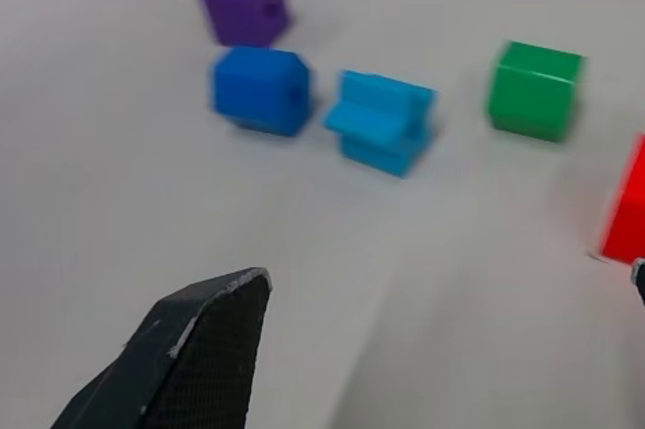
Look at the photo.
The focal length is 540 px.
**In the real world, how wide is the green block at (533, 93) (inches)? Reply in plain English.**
The width of the green block at (533, 93) is 1.1 in.

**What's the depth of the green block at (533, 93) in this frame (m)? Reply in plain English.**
The green block at (533, 93) sits 0.186 m from the camera.

